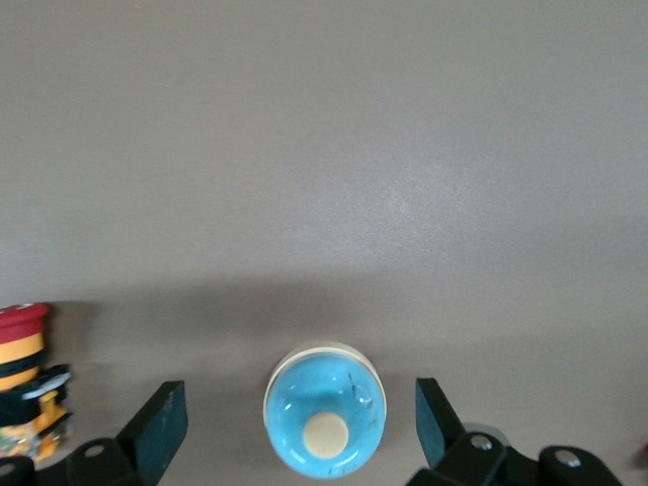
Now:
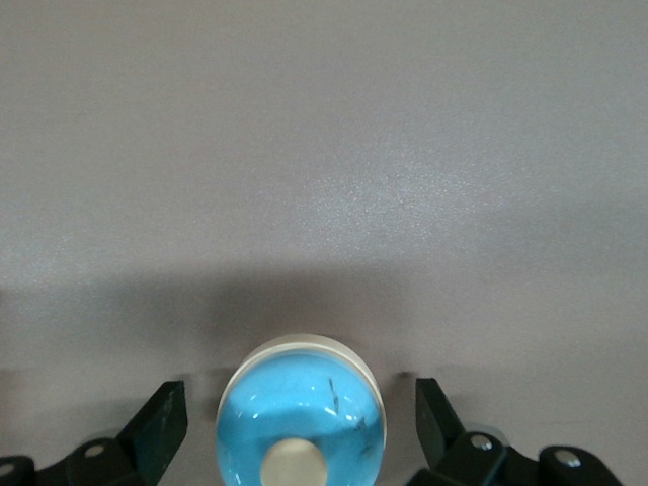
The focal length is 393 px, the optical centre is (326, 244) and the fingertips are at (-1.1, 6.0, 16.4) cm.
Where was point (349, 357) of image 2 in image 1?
[360, 358]
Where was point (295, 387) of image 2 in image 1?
[324, 379]
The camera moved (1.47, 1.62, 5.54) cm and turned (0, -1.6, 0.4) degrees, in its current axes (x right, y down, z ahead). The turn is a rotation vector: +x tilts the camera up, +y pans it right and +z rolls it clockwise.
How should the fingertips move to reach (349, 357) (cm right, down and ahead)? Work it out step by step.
In image 1: (360, 358)
Lens distortion: small
Without the rotation = (360, 358) rotated by (0, 1.6, -0.4) degrees = (372, 358)
Parallax in x = 372 - 349 = 23 px
Pixels from centre = 372 - 326 = 46 px
Depth = (focal length · move right - pixels from centre · move ahead) / parallax = (393 · 1.47 - 46 · 5.54) / 23 = (577.71 - 254.84) / 23 = 322.87 / 23 = 14.0 cm
Right of the camera = (x - centre x) · depth / focal length = (349 - 326) · 14.0 / 393 = 0.8 cm
Down from the camera = (y - centre y) · depth / focal length = (357 - 244) · 14.0 / 393 = 4.0 cm
Offset = (right, down, depth) - fingertips = (0.8, 4.0, 14.0) - (-1.1, 6.0, 16.4) = (1.9, -2.0, -2.4) cm
Between the fingers? no
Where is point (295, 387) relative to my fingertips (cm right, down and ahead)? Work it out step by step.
In image 1: (324, 379)
Lens distortion: small
Without the rotation = (324, 379) rotated by (0, 1.6, -0.4) degrees = (336, 379)
Parallax in x = 336 - 295 = 41 px
Pixels from centre = 336 - 326 = 10 px
Depth = (focal length · move right - pixels from centre · move ahead) / parallax = (393 · 1.47 - 10 · 5.54) / 41 = (577.71 - 55.4) / 41 = 522.31 / 41 = 12.7 cm
Right of the camera = (x - centre x) · depth / focal length = (295 - 326) · 12.7 / 393 = -1.0 cm
Down from the camera = (y - centre y) · depth / focal length = (387 - 244) · 12.7 / 393 = 4.6 cm
Offset = (right, down, depth) - fingertips = (-1.0, 4.6, 12.7) - (-1.1, 6.0, 16.4) = (0.1, -1.4, -3.7) cm
Between the fingers? maybe
